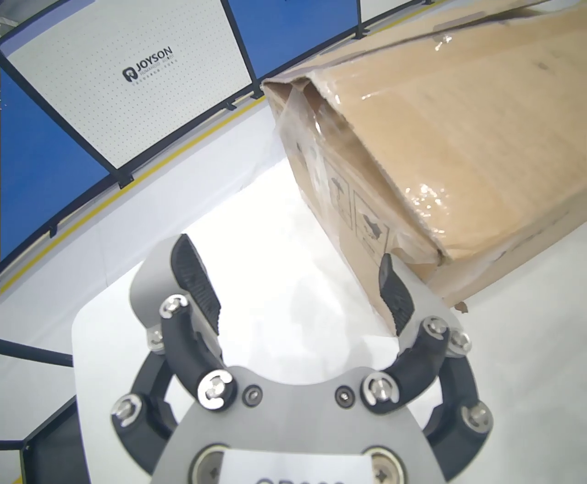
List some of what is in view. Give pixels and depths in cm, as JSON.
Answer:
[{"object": "box", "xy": [435, 138], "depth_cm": 10.0}]

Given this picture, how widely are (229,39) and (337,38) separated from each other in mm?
1312

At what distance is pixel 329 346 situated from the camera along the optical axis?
0.22 metres

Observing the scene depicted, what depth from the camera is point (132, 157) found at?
1734 millimetres

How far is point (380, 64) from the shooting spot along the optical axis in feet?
0.38

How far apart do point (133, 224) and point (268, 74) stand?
184.2cm

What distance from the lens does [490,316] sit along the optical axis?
0.20m

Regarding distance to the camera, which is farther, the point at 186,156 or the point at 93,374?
the point at 186,156

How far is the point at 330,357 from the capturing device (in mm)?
214

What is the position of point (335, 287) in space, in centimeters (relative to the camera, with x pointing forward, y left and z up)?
(25.1, -4.2, -5.2)

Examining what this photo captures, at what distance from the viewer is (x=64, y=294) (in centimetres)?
128.0

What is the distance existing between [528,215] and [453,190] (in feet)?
0.11

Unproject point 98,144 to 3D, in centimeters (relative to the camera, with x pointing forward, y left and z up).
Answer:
(155.1, 150.9, 73.0)

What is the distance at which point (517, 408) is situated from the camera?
0.509ft

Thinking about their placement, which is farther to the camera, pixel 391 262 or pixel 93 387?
pixel 93 387

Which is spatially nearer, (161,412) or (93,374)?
(161,412)

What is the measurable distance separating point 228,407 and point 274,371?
189 mm

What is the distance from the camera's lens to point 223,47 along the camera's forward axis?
1.72 m
